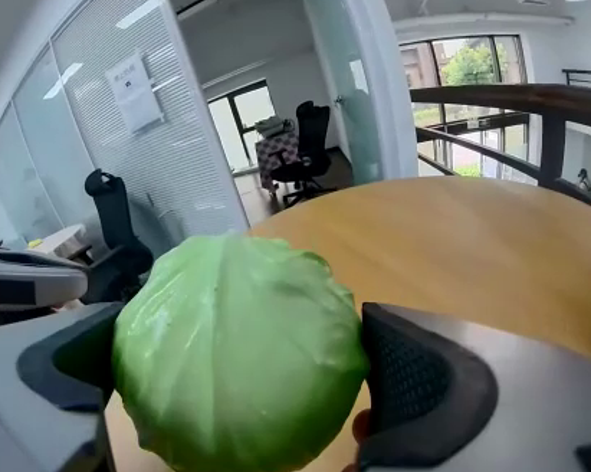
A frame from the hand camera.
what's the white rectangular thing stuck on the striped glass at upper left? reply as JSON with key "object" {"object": "paper notice"}
Tell which is farther away: point [357, 71] or point [243, 118]. point [243, 118]
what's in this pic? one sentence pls A gripper with black-padded jaws is holding a green cabbage by a wooden table in an office.
Is distance camera to the cabbage at [235, 354] smaller than 0.03 metres? no
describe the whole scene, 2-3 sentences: A green cabbage sits between two gripper jaws in the foreground, with a light wooden table behind it. Further back there are glass partitions, black office chairs and an open doorway into another room. On the right, a dark railing runs in front of windows with greenery outside.
Say how far the cabbage at [235, 354] is from point [294, 117]. about 4.48 metres
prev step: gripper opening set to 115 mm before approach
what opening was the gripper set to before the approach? It was set to 115 mm.
